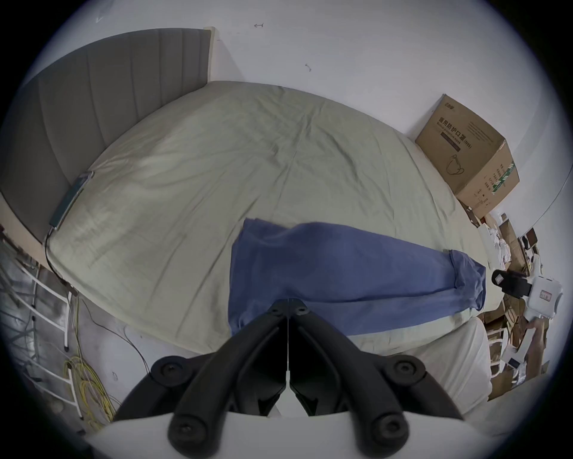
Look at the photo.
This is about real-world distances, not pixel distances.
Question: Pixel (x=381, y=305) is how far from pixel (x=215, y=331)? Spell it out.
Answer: twenty-two centimetres

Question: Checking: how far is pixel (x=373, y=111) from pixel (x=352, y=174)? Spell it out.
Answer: ninety centimetres

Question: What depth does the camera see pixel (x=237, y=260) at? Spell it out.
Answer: twenty centimetres

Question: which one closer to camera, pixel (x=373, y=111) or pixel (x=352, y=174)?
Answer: pixel (x=352, y=174)

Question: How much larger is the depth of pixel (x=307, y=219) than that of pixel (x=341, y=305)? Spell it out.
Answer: six centimetres

